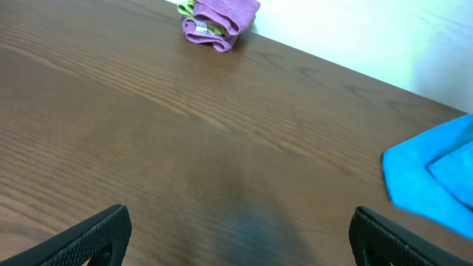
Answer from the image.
gripper translation to the purple cloth located at <232, 13>: Left by 0 in / up by 3 in / forward by 15 in
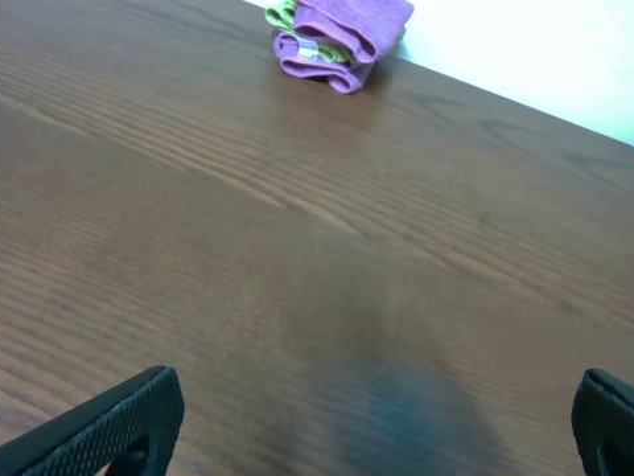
gripper translation to the purple cloth located at <346, 77>: Left by 1 in / up by 1 in / forward by 16 in
